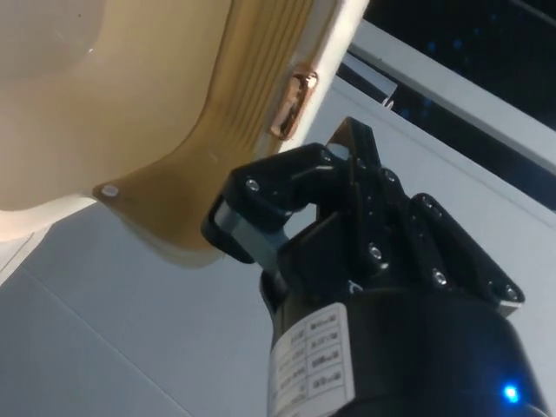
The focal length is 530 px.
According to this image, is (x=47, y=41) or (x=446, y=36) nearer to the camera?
(x=47, y=41)

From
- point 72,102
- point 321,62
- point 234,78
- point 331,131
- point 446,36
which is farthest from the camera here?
point 446,36

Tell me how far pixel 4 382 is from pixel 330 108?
42.71 inches

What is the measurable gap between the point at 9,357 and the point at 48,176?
1.175 m

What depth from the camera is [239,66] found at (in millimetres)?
429

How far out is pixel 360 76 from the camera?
1.294 meters

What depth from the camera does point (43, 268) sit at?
137.2 centimetres

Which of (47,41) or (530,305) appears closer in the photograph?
(47,41)

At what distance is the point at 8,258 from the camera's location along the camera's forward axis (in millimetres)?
599

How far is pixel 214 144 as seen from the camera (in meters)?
0.452

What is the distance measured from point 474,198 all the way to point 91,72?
901mm

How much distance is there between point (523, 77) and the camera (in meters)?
2.008

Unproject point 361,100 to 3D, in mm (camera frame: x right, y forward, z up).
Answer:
(191, 1233, 274)

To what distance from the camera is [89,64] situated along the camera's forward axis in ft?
1.646

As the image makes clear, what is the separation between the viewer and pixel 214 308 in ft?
4.146

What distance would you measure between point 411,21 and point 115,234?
1485mm

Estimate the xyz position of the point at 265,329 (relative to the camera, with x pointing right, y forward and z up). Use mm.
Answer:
(-33, 1236, -261)

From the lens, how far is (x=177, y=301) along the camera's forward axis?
1.283m

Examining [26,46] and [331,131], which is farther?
[331,131]

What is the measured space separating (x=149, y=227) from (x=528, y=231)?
37.87 inches

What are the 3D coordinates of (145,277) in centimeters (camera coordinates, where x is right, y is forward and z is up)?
(-33.0, 130.4, -14.7)

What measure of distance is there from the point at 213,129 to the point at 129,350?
3.222 ft

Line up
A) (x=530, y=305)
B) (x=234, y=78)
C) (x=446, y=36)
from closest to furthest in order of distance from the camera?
(x=234, y=78)
(x=530, y=305)
(x=446, y=36)
